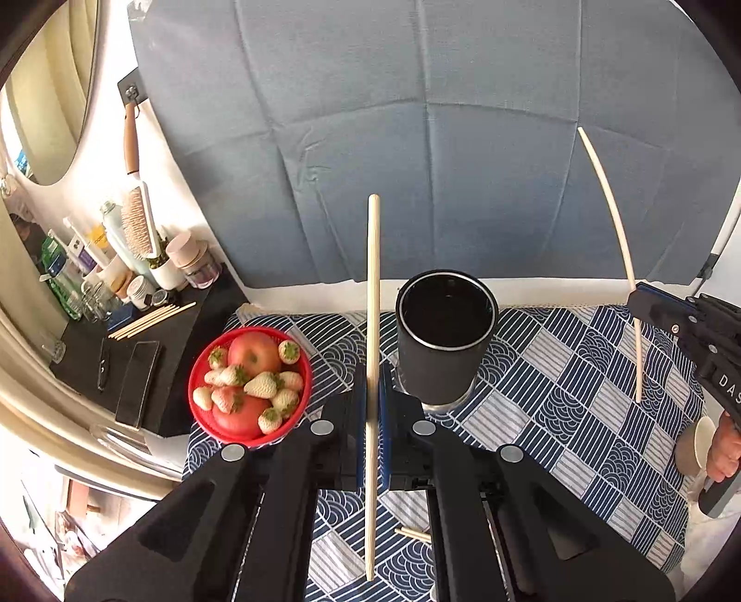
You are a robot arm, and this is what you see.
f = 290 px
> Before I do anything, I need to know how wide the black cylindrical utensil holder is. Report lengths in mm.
90
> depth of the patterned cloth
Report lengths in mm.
348
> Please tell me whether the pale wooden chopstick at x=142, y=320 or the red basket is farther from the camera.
pale wooden chopstick
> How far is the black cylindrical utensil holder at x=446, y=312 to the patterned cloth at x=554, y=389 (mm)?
221
